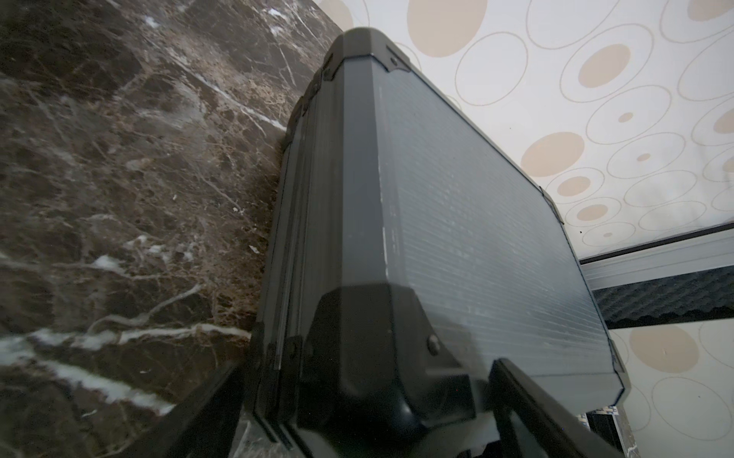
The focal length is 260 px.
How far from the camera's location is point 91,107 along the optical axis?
141 mm

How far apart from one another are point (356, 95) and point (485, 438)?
0.479 ft

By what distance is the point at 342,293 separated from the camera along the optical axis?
8.4 centimetres

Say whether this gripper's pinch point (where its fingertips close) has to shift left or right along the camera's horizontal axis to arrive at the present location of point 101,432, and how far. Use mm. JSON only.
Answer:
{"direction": "left", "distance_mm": 109}

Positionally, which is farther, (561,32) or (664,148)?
(664,148)

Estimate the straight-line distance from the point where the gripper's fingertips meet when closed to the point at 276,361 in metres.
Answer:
0.04

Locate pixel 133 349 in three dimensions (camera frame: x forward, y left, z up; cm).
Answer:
(11.9, 10.8, -5.3)

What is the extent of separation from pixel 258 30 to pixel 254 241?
201 millimetres

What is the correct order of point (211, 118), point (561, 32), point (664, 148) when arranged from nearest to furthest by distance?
point (211, 118), point (561, 32), point (664, 148)

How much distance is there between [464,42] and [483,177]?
0.30 m

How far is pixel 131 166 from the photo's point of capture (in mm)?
144

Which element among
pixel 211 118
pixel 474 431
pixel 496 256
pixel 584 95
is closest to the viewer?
pixel 474 431

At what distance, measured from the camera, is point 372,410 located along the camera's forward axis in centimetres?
6.8

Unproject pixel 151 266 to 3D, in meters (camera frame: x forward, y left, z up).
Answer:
(0.134, 0.111, -0.018)

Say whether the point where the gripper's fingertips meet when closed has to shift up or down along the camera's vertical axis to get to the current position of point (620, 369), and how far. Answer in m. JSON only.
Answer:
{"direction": "down", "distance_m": 0.069}

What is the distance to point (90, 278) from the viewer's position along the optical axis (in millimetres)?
119

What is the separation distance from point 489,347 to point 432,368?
4.7 cm

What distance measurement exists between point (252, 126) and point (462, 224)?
0.564 feet

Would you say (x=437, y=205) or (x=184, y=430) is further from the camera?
(x=437, y=205)

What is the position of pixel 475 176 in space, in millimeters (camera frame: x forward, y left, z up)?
(182, -79, 35)

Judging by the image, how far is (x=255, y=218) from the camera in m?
0.18

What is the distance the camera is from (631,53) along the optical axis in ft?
1.19

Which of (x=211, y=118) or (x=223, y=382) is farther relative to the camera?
(x=211, y=118)

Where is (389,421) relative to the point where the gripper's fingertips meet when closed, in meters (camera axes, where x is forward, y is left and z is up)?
(-0.028, -0.007, 0.003)

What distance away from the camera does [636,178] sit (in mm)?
525

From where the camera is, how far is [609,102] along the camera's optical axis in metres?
0.42

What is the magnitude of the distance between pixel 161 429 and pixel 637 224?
36.00 inches
